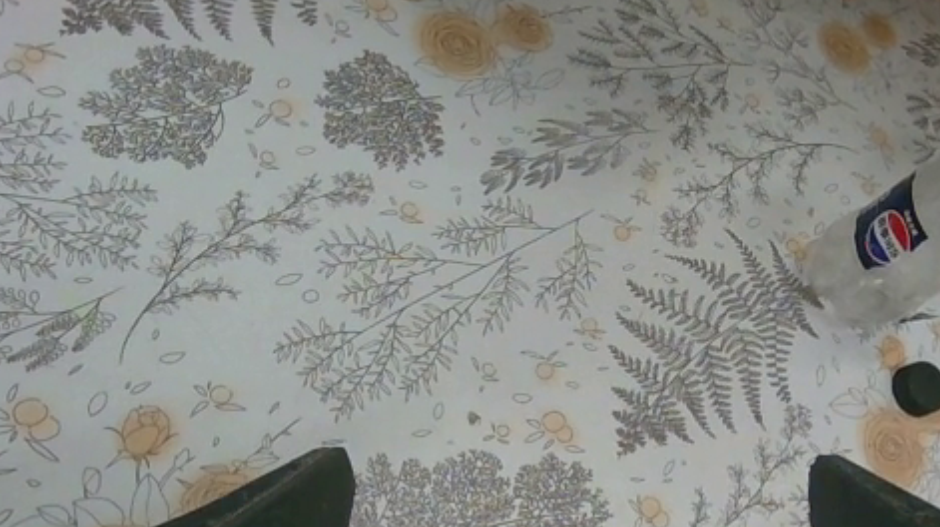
Were the black cap near (923, 390) dragged directly away from the gripper, would it drift left or right in this view? Right.
If a tool sits on the left side of the black cap near (923, 390) in the camera's view and pushes it sideways, will the black cap near (923, 390) move away from the gripper? Yes.
